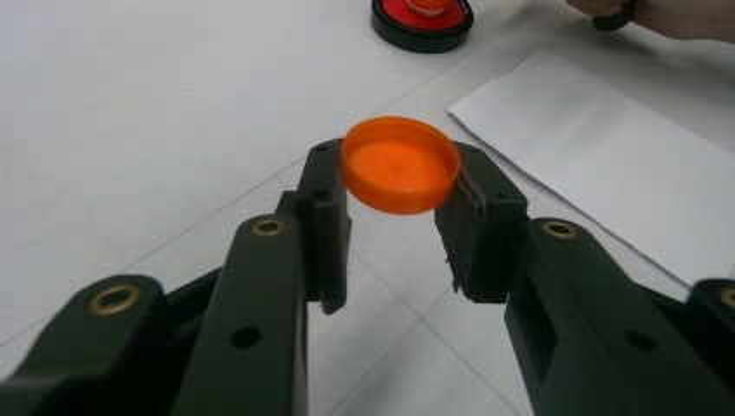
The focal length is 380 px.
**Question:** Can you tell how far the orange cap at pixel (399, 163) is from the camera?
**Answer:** 10.7 centimeters

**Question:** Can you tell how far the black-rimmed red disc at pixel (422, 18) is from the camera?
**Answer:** 24.3 centimeters

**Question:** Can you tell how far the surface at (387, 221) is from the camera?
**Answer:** 17.1 centimeters

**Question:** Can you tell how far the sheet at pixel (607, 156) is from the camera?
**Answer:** 20.6 centimeters

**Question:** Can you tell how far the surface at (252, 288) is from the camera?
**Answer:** 6.2 centimeters

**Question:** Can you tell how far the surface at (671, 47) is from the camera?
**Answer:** 27.8 centimeters

